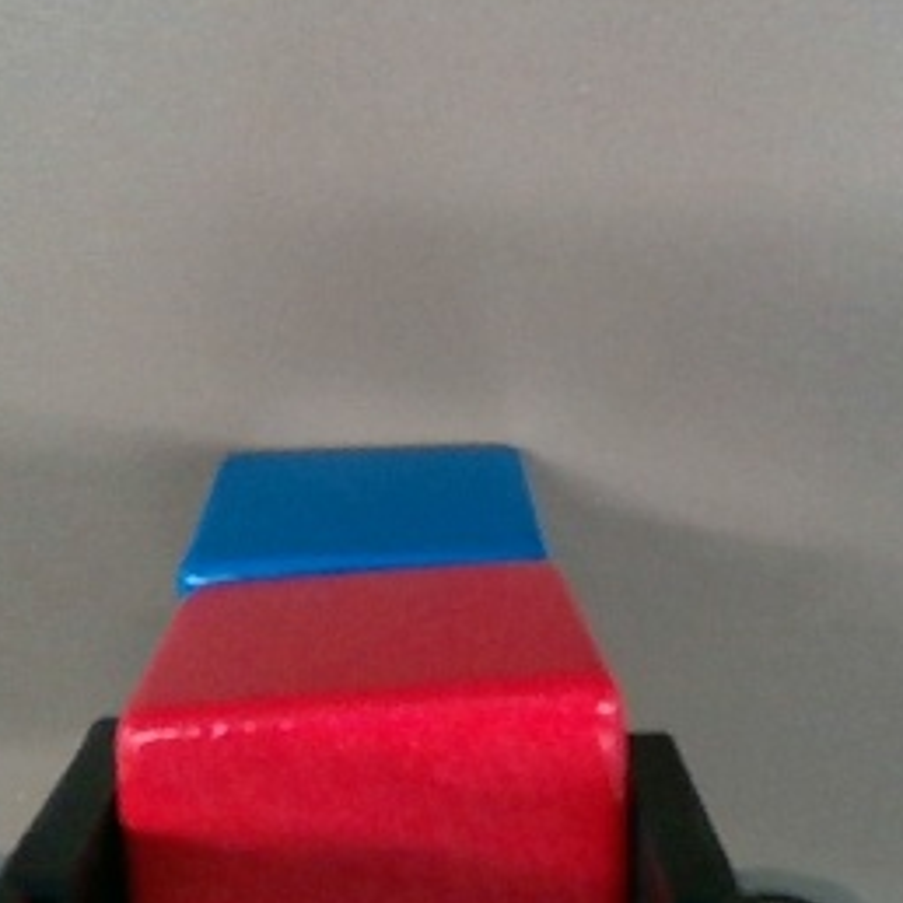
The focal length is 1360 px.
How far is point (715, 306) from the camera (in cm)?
22.2
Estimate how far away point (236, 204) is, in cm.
21.3
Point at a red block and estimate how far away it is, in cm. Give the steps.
Location: (376, 764)
Edges: (129, 866), (623, 849)
Size in pixels = sqrt((623 - 129)**2 + (866 - 849)**2) = 494 px
Physical size ~ 4.9 cm
Depth = focal length * physical size / size in pixels = 1360 * 4.9 / 494 = 13.5 cm
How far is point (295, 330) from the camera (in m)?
0.22
